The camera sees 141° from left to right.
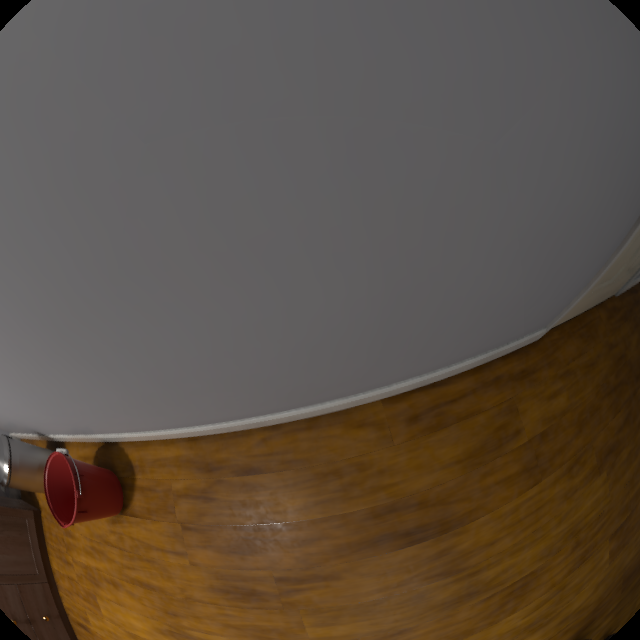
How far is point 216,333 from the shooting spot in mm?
287

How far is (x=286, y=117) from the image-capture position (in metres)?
0.115

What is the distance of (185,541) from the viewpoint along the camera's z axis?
56.5 centimetres

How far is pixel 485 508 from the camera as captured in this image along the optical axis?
1.721 ft

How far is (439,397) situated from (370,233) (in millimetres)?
694

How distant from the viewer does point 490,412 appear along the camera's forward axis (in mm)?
674

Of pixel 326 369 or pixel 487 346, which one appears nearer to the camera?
pixel 326 369

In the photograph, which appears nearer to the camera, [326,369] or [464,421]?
[326,369]

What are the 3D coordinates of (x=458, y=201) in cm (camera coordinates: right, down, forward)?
(12.2, -10.5, 19.0)

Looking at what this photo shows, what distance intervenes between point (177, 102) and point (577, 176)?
38.7 cm

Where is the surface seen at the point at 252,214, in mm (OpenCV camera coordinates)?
(-48, -75, 169)

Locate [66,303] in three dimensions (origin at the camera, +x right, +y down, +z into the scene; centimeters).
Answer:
(-26.0, -1.7, 17.6)

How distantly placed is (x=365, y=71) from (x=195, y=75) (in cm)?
9.1

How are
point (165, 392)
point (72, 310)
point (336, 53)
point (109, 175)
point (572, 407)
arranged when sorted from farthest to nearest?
point (572, 407)
point (165, 392)
point (72, 310)
point (109, 175)
point (336, 53)

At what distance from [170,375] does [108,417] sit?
0.414 meters

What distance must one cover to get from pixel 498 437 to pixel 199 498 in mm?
985

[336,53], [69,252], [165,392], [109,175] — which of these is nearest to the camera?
[336,53]

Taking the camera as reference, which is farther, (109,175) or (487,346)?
(487,346)

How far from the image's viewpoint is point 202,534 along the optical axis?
582mm

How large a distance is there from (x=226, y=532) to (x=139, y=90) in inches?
37.87

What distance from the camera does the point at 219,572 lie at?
50.8 centimetres

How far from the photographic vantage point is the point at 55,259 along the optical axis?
0.134 m

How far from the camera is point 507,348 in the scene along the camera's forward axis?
2.241ft
